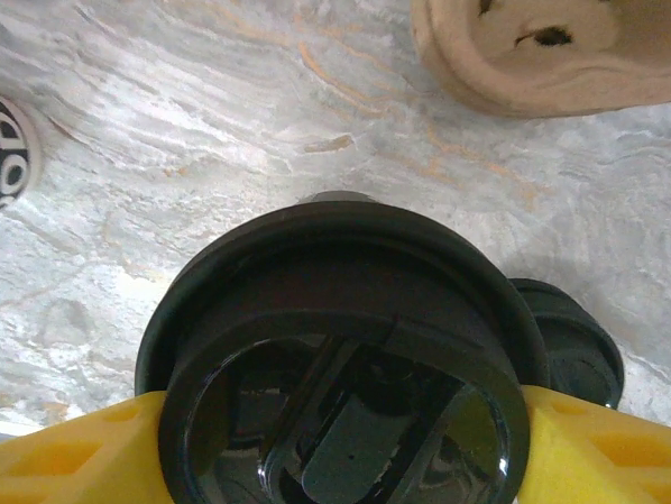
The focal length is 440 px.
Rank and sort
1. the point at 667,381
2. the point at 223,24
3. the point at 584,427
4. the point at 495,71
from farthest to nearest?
the point at 667,381
the point at 223,24
the point at 495,71
the point at 584,427

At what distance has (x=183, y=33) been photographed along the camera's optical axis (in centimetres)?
21.0

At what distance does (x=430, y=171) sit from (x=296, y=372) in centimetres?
16.1

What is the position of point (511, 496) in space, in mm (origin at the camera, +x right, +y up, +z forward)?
(34, -48, 85)

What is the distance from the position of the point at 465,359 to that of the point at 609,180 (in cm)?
19.1

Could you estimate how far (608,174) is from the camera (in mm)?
215

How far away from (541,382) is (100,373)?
250 millimetres

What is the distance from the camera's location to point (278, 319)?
0.073 meters

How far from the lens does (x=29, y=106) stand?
8.78 inches

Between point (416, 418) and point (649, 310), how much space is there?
211 mm

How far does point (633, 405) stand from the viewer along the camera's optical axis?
245 mm

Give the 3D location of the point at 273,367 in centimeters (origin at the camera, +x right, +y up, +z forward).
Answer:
(-1.2, -2.2, 8.3)

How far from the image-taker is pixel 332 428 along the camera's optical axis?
0.085 metres

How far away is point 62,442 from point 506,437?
77mm

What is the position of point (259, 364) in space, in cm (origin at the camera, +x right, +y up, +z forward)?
(-1.4, -2.1, 8.2)

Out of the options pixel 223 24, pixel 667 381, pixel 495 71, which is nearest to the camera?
pixel 495 71

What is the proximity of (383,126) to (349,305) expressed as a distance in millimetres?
161

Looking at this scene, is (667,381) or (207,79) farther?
(667,381)

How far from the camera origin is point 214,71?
214 mm

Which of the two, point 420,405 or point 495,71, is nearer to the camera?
point 420,405

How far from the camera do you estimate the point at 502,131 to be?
0.699 ft

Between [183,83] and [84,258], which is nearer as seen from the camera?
[183,83]

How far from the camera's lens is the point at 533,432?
0.260 ft
